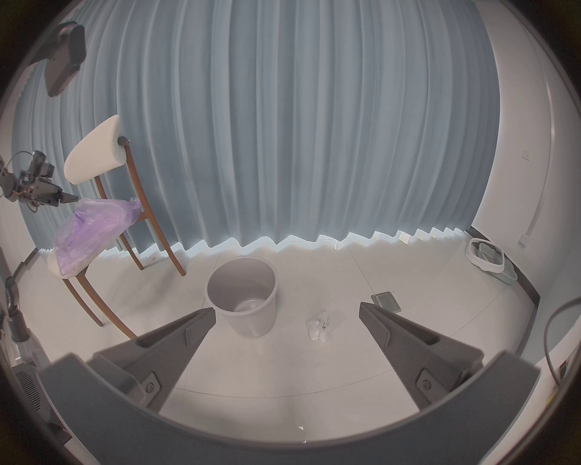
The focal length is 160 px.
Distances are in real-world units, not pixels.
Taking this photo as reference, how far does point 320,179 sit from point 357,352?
738 millimetres

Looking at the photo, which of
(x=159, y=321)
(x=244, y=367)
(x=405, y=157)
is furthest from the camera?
(x=405, y=157)

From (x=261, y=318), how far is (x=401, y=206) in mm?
975

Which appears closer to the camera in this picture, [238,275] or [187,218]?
[238,275]

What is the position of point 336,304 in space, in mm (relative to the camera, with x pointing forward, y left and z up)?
(617, -200, -302)

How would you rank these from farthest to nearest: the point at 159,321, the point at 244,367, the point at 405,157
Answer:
1. the point at 405,157
2. the point at 159,321
3. the point at 244,367

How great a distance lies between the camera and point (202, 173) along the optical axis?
2.178ft

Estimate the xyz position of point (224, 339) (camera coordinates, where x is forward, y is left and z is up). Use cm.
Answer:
(49.5, 24.5, -40.1)

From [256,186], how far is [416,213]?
3.378 ft

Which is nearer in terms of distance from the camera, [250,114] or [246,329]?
[246,329]

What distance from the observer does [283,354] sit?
46.0 centimetres

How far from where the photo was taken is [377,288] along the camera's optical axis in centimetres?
65.8

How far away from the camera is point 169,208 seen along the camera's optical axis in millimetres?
698

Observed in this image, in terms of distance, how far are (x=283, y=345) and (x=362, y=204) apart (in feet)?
2.667

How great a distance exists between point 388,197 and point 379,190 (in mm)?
93

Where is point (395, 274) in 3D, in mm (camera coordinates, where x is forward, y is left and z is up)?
(717, -557, -216)

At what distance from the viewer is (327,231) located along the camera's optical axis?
93.8 cm

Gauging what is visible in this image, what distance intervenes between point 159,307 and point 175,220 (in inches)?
18.13

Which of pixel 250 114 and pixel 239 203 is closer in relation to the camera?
pixel 250 114

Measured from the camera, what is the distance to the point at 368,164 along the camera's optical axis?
0.729 m

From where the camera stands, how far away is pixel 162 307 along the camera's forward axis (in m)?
0.573

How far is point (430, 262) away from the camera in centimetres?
74.3

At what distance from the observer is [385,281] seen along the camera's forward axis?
27.14 inches
